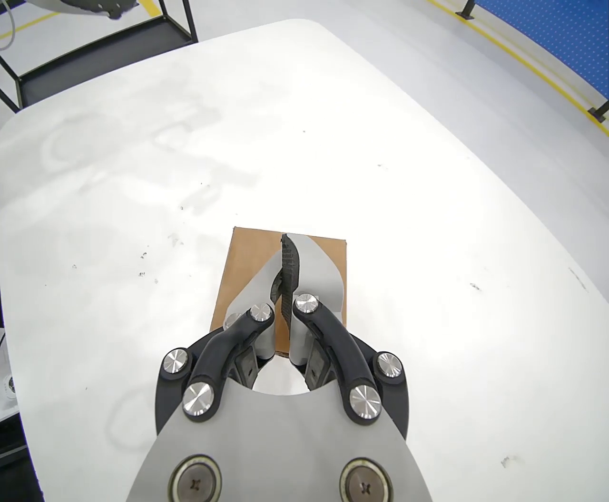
**How far are the black rack at pixel <94, 43> and the spot at pixel <181, 361> from each other? No need to be exact. Answer in a sentence.**
distance from the black rack at pixel <94, 43> to the spot at pixel <181, 361> is roughly 1508 mm

**How far are the spot at pixel <321, 391> and the spot at pixel <126, 190> from each other? No need to be exact. Answer in a sentence.**
distance from the spot at pixel <321, 391> to the spot at pixel <126, 190> is roughly 314 mm

**How far are the spot at pixel <475, 213> and the spot at pixel <309, 435> from each other? No need to be exact. Answer in a sentence.**
distance from the spot at pixel <475, 213> to the spot at pixel <309, 435> is roughly 316 mm

**How far are the spot at pixel <325, 114> and the spot at pixel <203, 274> from each other? No need to be exact. Answer in a sentence.**
distance from the spot at pixel <325, 114> to the spot at pixel <203, 274> is roughly 271 mm

**Given the black rack at pixel <94, 43> and the spot at pixel <181, 361>, return the one closer to the camera. Answer in a sentence.**
Measured from the camera, the closer of the black rack at pixel <94, 43> and the spot at pixel <181, 361> is the spot at pixel <181, 361>.

